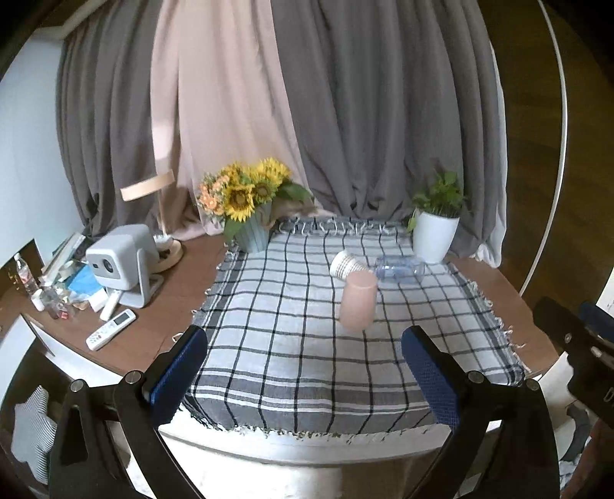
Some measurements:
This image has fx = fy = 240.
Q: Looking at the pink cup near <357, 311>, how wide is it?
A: 6.5cm
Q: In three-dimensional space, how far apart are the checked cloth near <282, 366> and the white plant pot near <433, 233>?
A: 52.3cm
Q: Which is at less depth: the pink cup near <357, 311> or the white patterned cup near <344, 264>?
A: The pink cup
